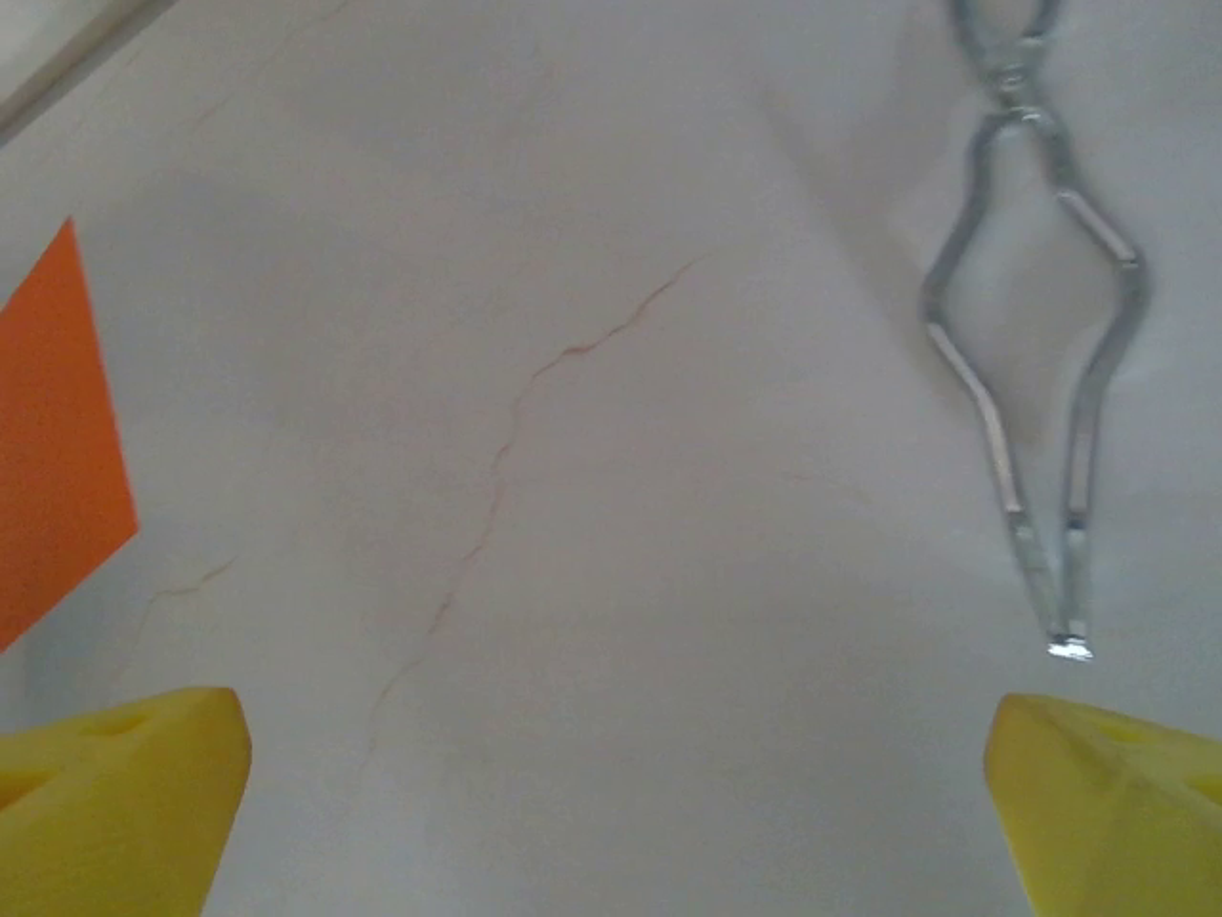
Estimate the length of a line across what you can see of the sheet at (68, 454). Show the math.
True size: about 21.0 cm
Opposite edges: (68, 218), (68, 593)
Size in the image = 593 - 218 = 375 px
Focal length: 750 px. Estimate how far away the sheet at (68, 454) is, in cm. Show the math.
Distance from the camera = focal length * true size / size in the image = 750 * 21.0 / 375 = 42.0 cm
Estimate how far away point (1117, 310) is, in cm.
15.9
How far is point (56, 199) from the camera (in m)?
0.43
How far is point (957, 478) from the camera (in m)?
0.17
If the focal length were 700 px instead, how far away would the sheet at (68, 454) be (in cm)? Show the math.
Distance from the camera = focal length * true size / size in the image = 700 * 21.0 / 375 = 39.2 cm
